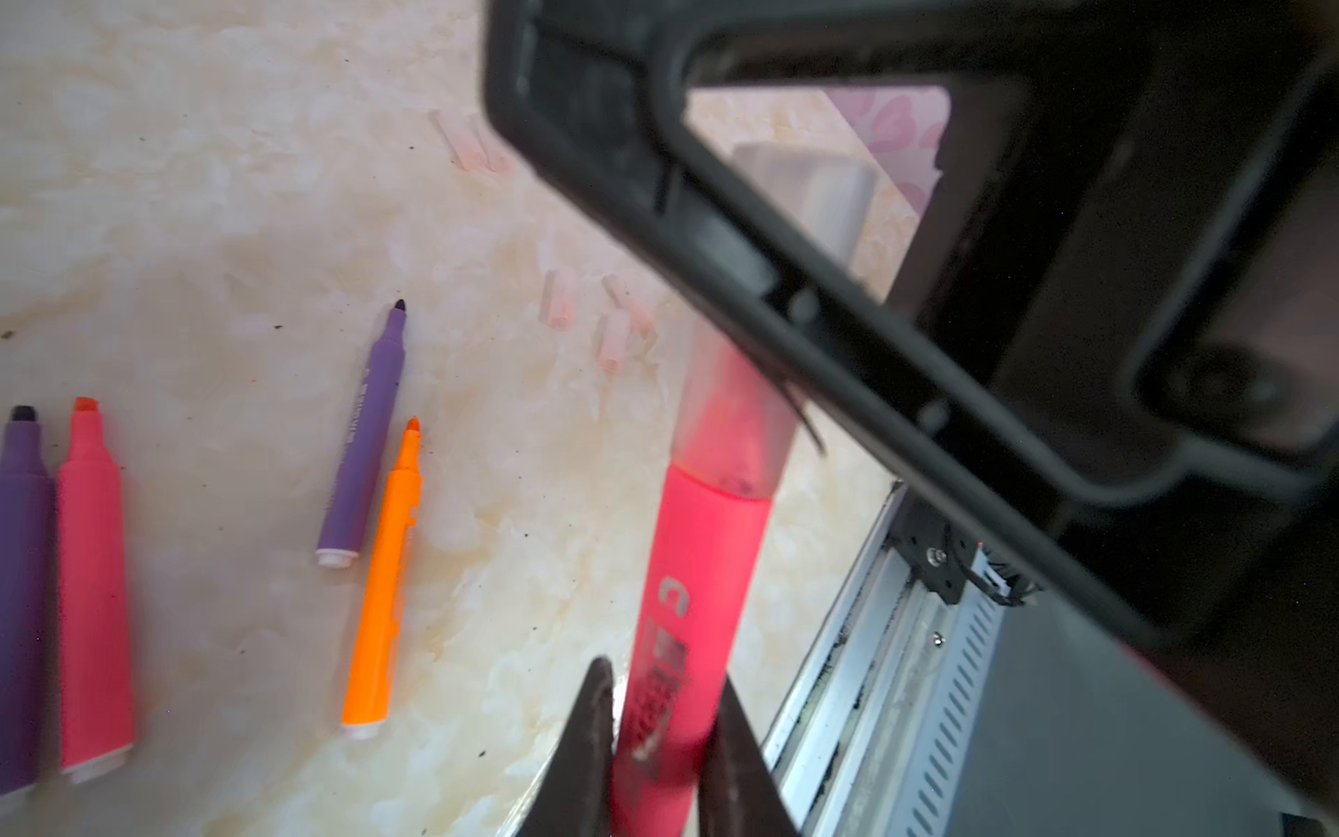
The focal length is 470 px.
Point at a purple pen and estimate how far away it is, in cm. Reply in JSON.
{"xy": [356, 480], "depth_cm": 20.4}
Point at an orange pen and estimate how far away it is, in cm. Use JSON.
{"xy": [383, 605], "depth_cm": 19.3}
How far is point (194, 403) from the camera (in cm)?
19.8
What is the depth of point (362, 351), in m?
0.23
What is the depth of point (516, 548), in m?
0.23
